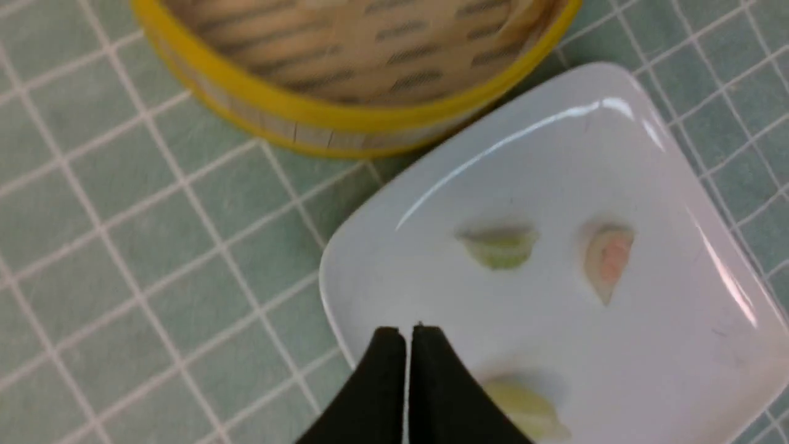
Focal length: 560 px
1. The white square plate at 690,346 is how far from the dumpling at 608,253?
8.1 centimetres
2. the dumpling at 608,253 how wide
2.6 centimetres
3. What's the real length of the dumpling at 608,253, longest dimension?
4.3 centimetres
